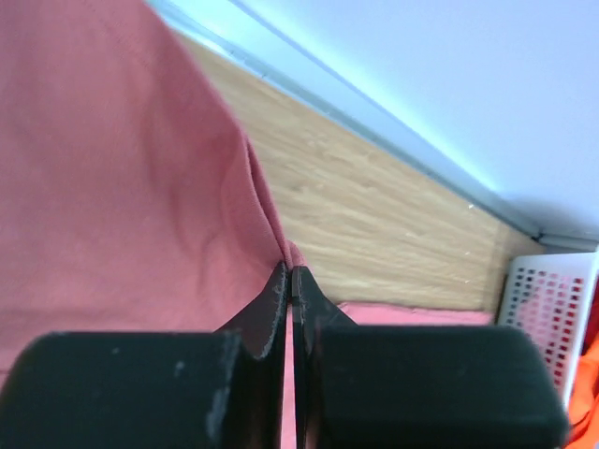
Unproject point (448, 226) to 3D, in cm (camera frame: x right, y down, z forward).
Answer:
(15.7, 0.0, 38.9)

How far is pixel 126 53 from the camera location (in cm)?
16.2

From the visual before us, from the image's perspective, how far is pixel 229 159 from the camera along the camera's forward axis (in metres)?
0.184

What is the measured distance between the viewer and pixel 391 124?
0.308 m

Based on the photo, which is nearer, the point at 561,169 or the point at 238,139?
the point at 238,139

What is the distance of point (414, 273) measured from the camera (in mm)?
355

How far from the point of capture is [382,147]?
0.304 meters

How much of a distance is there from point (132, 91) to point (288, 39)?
10.7 cm

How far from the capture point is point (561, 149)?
29.9 centimetres

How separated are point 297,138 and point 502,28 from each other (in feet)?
0.403

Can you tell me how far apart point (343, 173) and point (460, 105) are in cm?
10.0

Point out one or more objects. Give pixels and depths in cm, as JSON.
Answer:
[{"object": "cloth", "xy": [122, 187], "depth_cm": 16.6}]

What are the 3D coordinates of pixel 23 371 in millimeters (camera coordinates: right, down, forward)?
(-24, 13, 32)

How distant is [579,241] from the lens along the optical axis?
61.2cm

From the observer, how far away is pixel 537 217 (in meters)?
0.557

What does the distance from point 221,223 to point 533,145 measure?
0.273 meters

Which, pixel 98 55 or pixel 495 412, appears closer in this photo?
pixel 495 412
